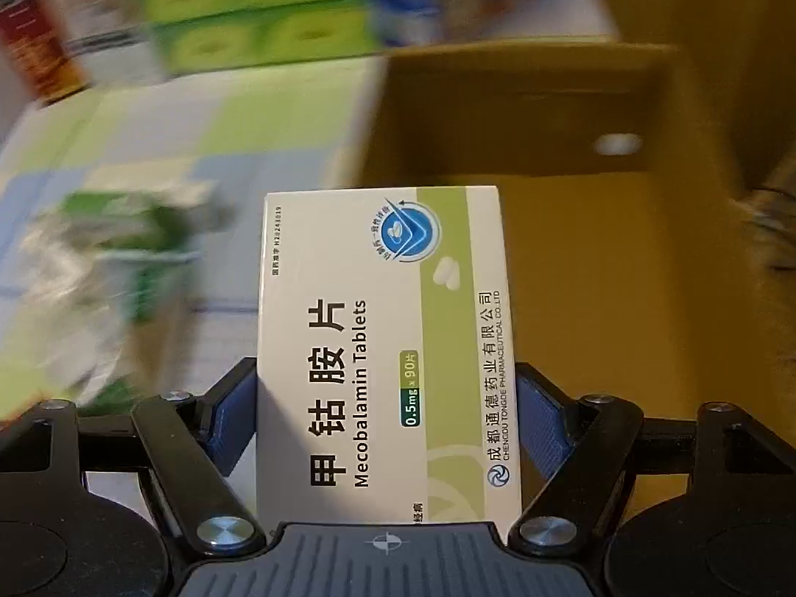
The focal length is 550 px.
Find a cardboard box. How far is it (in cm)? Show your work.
Pixel: (385, 360)
Endpoints: (258, 362), (512, 362)
Size in pixels = 512 - 258 = 254 px
Actual size ≈ 5.8 cm
Depth = focal length × actual size / size in pixels = 550 × 5.8 / 254 = 12.6 cm
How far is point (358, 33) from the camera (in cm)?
57.1
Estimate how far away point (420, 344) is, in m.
0.12
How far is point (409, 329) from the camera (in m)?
0.12
